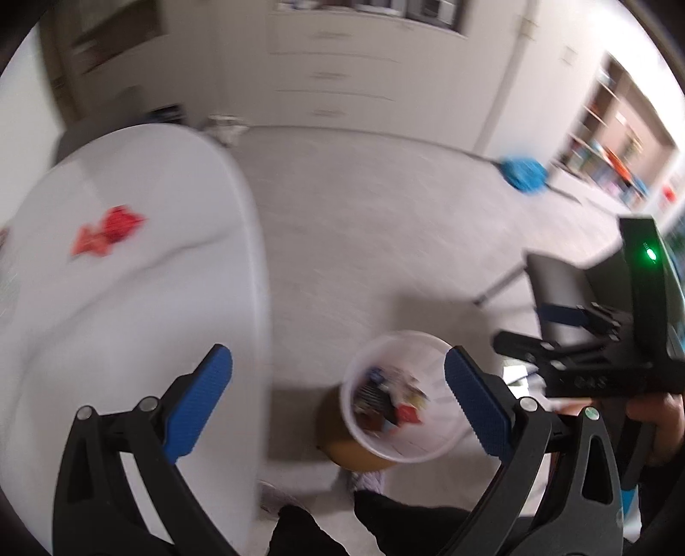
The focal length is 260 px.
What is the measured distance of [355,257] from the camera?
120.4cm

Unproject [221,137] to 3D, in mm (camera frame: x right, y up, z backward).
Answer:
(-845, 1030, -1595)

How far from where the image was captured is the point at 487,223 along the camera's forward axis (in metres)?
1.41

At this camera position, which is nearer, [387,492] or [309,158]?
[387,492]

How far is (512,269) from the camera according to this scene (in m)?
1.25

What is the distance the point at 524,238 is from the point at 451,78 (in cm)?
116.3

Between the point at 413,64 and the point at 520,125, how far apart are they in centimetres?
94.9

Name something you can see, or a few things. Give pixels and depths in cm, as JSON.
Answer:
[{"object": "table", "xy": [141, 300], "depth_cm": 25.1}]

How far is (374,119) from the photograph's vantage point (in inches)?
64.43

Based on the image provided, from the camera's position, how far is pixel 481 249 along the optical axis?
130.3 cm

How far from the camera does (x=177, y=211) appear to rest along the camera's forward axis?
32.1 centimetres

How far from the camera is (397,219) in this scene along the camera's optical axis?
134.8 cm

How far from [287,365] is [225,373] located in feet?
2.94

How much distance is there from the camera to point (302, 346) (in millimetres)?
983

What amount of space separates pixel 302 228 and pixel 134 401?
44.94 inches

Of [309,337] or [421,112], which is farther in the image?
[421,112]

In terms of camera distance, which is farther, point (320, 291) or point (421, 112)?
point (421, 112)

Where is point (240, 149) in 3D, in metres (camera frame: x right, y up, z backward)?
(-0.676, 0.898, -1.600)
